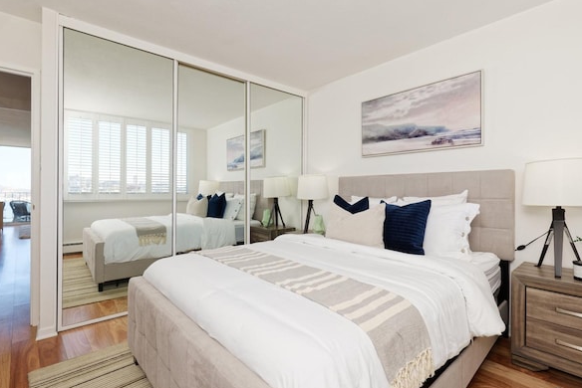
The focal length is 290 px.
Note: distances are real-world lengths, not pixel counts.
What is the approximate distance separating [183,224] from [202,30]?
71.8 inches

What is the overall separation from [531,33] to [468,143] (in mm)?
885

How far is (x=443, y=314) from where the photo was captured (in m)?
1.34

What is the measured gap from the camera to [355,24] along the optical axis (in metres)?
2.37

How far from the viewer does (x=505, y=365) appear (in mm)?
1865

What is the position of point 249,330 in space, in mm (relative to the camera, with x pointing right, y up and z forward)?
(-144, -480, 1022)

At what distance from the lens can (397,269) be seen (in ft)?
5.58

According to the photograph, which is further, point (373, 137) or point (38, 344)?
point (373, 137)

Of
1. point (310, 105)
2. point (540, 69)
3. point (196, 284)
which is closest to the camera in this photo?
point (196, 284)

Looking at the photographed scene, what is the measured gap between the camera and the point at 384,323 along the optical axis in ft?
3.56

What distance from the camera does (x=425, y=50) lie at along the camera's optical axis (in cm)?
274

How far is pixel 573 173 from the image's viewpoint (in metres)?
1.71

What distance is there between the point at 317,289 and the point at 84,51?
8.97ft

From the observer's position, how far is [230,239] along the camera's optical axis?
338 centimetres

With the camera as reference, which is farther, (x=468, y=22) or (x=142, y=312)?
(x=468, y=22)

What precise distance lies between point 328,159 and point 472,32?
192 cm

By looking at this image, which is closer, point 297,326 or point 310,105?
point 297,326

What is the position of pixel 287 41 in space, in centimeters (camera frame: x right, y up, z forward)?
(-3, 141, 268)

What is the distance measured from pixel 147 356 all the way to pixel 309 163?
294cm

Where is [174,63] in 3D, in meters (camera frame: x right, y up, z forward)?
(-1.15, 1.30, 2.92)

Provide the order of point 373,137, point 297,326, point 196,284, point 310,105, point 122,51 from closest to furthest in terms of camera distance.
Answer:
1. point 297,326
2. point 196,284
3. point 122,51
4. point 373,137
5. point 310,105

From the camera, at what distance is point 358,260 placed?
6.24ft

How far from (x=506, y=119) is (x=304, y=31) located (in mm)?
1800
